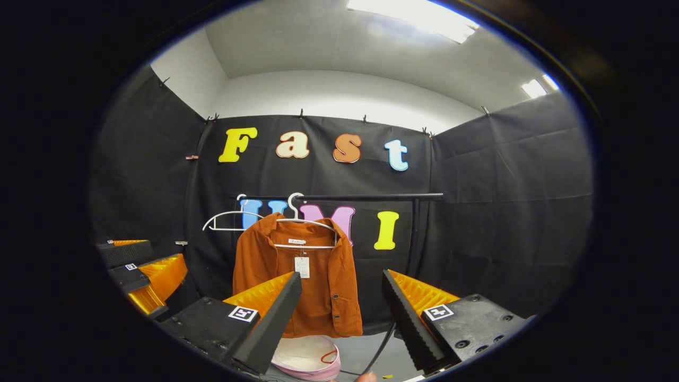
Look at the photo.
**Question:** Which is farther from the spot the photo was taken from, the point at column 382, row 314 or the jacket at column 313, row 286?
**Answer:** The point at column 382, row 314 sits farther back.

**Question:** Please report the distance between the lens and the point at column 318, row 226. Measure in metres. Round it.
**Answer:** Close to 0.57 metres.

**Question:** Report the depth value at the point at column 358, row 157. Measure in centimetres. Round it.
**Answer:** The depth is 119 centimetres.

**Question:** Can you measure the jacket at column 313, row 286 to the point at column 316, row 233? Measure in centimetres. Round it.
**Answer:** roughly 23 centimetres

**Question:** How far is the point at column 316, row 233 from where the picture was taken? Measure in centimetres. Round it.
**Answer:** That's 57 centimetres.

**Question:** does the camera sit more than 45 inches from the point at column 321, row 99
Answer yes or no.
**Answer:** Yes

